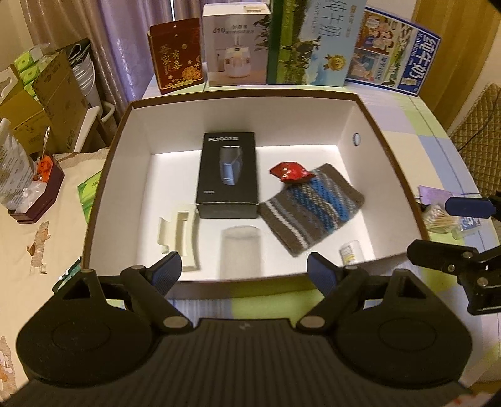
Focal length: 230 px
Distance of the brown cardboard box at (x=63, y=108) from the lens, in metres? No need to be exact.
About 0.76 metres

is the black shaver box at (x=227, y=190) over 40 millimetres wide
Yes

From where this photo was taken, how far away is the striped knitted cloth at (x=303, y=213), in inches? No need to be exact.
About 12 inches

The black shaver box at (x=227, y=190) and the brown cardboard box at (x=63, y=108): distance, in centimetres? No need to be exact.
About 100 centimetres

